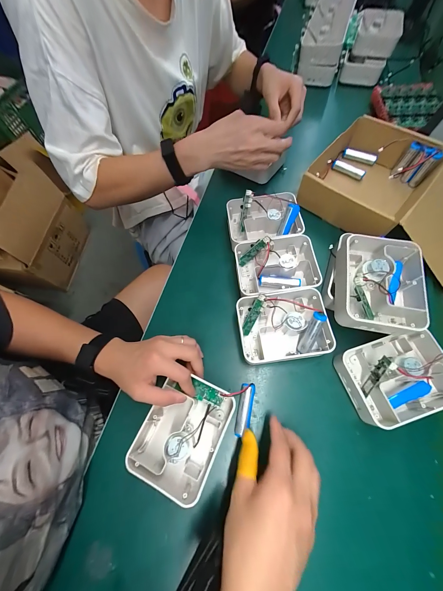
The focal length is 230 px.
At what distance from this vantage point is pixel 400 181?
46.0 centimetres

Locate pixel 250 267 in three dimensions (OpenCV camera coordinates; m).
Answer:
(0.051, -0.049, 0.402)

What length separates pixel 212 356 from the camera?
367mm

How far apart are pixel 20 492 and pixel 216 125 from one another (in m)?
0.51

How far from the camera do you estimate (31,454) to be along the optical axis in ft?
0.75

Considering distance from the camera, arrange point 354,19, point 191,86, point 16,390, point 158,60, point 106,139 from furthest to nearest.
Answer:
1. point 354,19
2. point 191,86
3. point 158,60
4. point 106,139
5. point 16,390

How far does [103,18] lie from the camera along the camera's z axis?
0.32 m

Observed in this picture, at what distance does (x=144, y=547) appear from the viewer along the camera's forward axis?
0.904 feet

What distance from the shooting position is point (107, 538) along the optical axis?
279mm

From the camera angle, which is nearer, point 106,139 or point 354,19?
point 106,139

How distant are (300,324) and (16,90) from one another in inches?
73.06

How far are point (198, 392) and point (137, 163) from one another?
0.39m

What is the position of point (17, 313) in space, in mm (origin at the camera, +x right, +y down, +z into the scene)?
(-293, 25, 325)

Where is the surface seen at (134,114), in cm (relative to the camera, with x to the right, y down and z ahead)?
(-16.9, -34.9, 43.6)

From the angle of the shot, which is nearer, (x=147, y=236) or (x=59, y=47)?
(x=59, y=47)

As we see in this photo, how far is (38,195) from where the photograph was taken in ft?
3.12

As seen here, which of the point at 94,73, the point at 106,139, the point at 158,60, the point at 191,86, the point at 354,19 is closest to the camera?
the point at 94,73

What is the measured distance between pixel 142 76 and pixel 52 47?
14.2 centimetres

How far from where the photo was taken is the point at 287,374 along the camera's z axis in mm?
340

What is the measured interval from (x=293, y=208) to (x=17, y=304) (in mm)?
452

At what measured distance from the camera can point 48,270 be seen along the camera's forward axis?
1.01 m

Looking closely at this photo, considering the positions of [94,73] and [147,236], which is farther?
[147,236]

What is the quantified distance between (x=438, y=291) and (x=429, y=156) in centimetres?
23.9
